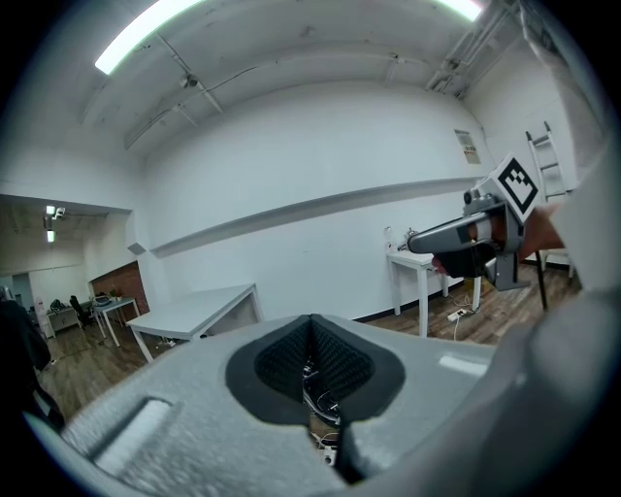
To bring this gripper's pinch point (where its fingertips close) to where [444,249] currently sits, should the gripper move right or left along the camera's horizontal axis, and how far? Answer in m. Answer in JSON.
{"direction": "right", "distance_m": 0.160}

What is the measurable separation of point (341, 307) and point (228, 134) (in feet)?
8.084

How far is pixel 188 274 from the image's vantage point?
166.4 centimetres

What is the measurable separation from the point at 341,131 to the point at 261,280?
188.8cm

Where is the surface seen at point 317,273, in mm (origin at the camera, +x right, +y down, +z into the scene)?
(85, 306, 1579)

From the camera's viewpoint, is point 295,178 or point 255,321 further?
point 255,321

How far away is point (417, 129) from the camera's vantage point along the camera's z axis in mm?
1297

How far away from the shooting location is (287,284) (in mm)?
1603

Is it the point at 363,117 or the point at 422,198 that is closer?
the point at 363,117

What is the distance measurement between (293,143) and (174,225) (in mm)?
1781

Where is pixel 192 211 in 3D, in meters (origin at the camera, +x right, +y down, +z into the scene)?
(-1.402, -0.408, 1.459)

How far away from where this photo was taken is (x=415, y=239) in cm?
17.2

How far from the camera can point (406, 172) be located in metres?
1.341

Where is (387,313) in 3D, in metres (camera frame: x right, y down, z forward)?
(0.934, 0.818, 1.555)

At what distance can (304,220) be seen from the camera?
1558mm

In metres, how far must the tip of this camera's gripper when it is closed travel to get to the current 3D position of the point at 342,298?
1.610

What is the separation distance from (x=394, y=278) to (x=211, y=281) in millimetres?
2232

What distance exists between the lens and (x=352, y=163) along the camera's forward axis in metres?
1.362

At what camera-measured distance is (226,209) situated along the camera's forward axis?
1.438 m

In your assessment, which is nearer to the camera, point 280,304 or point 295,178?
point 295,178

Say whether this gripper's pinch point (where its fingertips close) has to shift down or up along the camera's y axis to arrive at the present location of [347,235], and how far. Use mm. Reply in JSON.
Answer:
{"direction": "up", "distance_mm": 160}

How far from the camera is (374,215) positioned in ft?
4.991

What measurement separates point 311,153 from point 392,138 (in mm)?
961

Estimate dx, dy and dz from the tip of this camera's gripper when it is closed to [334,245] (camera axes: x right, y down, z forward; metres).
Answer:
(0.252, -0.055, 1.445)

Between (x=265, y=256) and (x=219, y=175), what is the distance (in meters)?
1.079
